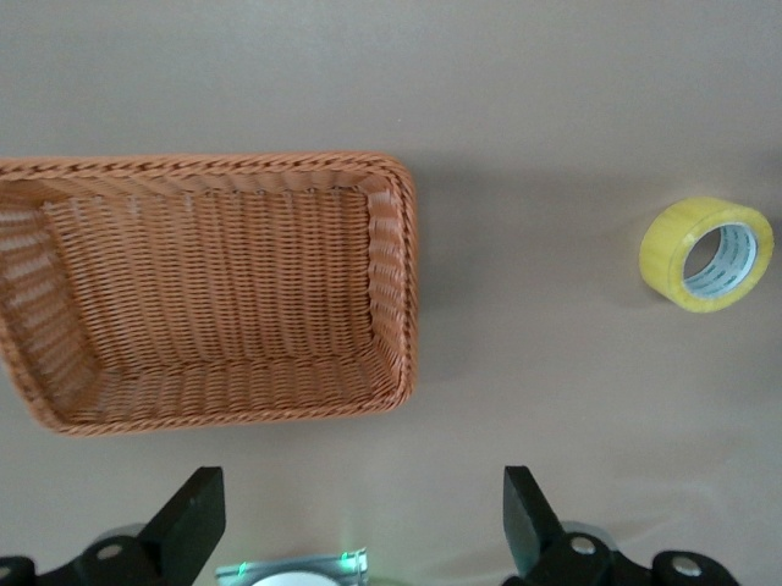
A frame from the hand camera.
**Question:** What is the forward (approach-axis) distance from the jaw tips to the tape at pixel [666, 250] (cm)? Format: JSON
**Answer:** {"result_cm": 30}

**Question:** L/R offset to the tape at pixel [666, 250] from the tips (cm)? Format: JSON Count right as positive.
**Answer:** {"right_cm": 27}

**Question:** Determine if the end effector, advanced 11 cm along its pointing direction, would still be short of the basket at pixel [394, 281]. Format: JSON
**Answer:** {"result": true}

